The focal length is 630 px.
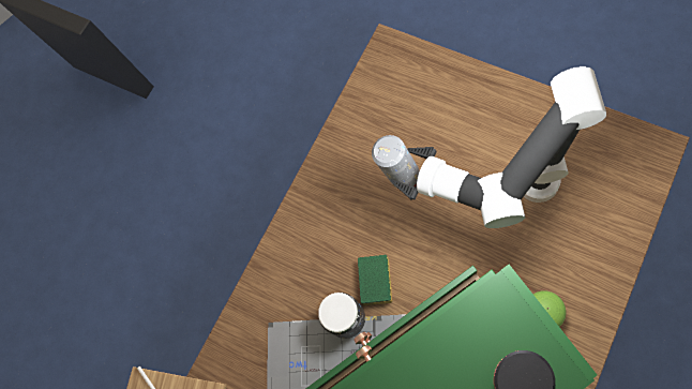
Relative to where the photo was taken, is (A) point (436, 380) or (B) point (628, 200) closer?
(A) point (436, 380)

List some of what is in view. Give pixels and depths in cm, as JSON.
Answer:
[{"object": "can", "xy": [524, 382], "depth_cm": 86.0}, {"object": "sponge", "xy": [374, 280], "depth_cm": 135.8}, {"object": "jar", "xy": [395, 160], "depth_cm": 110.6}]

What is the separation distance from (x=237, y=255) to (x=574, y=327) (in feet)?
4.83

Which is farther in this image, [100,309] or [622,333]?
[100,309]

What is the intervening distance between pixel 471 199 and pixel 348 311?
362 millimetres

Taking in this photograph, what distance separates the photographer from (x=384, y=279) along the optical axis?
4.447 ft

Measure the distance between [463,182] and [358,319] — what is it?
1.248ft

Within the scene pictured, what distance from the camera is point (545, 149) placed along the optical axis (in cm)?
102.4

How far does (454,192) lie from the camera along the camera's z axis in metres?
1.10

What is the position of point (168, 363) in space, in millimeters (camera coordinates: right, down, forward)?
(-649, 624, 2372)

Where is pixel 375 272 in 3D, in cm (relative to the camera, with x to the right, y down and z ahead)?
(6.5, 17.0, 136.3)

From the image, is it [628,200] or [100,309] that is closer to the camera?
[628,200]

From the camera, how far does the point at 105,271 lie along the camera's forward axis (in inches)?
99.63

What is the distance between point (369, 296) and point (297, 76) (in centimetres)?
151.7

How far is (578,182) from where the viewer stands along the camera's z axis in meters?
1.39

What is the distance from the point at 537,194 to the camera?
4.462ft

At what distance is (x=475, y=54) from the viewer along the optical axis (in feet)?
8.40

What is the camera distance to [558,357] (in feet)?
2.94
